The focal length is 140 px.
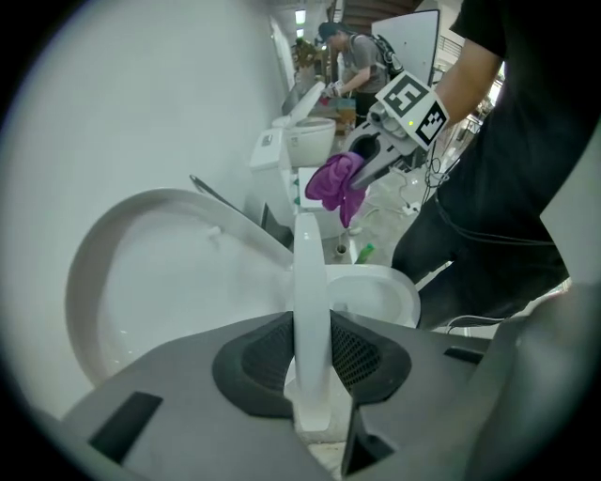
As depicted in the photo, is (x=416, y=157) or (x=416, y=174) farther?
(x=416, y=174)

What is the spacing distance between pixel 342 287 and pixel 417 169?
166.9cm

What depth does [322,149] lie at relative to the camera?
140.3 centimetres

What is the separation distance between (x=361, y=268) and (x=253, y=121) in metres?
1.423

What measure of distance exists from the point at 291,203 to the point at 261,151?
0.300m

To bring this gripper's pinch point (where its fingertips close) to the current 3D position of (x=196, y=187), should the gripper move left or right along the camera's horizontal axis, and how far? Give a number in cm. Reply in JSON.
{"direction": "left", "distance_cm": 49.4}

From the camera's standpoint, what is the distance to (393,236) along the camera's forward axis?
40.73 inches

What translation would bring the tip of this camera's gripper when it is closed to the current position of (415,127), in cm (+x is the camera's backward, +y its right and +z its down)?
(-0.6, 12.1, -18.8)

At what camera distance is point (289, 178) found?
0.808 metres

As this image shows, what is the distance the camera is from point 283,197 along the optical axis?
0.671 metres

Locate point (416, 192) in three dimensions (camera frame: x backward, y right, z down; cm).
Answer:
(-118.0, 110.6, -49.0)

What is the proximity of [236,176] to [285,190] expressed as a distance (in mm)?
454

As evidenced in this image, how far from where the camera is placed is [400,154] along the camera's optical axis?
0.163m

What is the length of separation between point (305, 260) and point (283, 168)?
60.5 cm

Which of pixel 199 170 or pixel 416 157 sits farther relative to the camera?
pixel 199 170

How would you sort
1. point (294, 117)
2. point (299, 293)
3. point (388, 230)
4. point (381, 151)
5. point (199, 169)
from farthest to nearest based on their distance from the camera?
1. point (294, 117)
2. point (388, 230)
3. point (199, 169)
4. point (381, 151)
5. point (299, 293)

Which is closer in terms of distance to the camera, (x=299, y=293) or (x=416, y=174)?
(x=299, y=293)

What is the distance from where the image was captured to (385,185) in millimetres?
1256

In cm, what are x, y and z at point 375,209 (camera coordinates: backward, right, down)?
(-115.9, 60.2, -27.8)

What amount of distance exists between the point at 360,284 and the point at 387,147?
25.09 inches

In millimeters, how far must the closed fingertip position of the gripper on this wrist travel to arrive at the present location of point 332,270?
491

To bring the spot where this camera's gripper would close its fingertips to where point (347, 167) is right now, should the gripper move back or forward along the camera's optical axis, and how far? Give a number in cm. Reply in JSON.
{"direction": "forward", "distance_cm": 9.1}

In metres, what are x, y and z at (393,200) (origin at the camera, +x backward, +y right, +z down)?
(-1.170, 0.809, -0.372)

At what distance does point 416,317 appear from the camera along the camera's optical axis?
0.450 metres

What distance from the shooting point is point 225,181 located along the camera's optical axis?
0.729m

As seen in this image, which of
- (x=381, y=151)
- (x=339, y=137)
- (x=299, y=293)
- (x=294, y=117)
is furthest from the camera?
(x=339, y=137)

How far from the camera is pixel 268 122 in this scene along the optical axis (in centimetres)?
131.0
